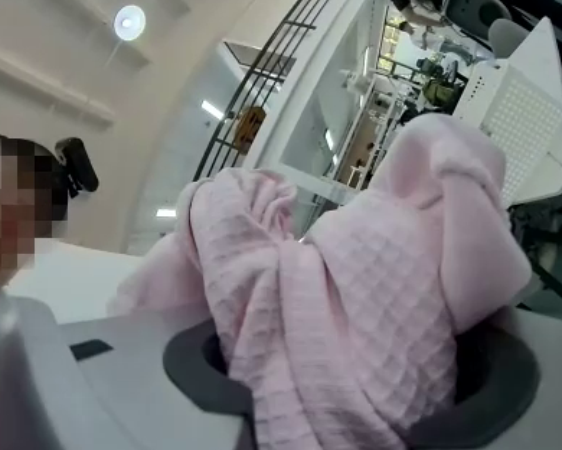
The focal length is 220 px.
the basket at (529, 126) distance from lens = 0.25 m.
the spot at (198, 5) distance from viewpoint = 3.66 m.
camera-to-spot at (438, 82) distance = 1.84 m.
